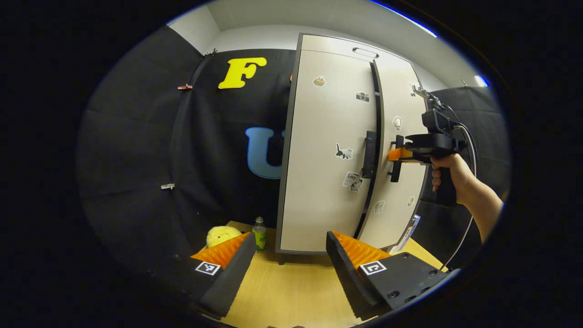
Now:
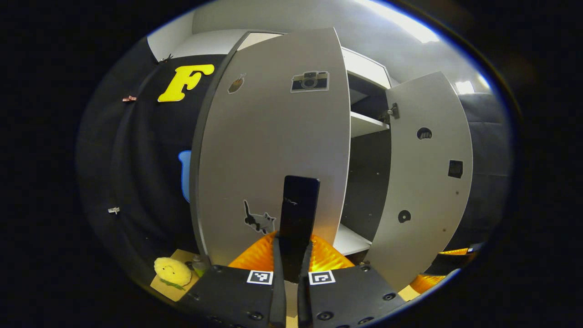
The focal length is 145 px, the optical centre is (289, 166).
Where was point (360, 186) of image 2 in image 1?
hidden
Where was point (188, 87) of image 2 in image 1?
[247, 76]
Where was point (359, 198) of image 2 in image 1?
hidden
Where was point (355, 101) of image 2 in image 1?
hidden
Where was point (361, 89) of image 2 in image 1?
hidden
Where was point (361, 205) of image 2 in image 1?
hidden
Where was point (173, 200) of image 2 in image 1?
[237, 171]
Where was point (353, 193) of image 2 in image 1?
hidden
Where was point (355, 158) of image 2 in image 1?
hidden
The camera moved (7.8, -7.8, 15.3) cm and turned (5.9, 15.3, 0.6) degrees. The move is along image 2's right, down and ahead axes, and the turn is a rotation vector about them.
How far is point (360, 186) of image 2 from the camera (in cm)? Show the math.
In image 1: hidden, so can't triangulate
Estimated depth ≈ 50.0 cm
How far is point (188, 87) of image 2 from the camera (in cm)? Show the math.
In image 1: (247, 76)
Lens distortion: too large to triangulate
Estimated depth ≈ 51.4 cm
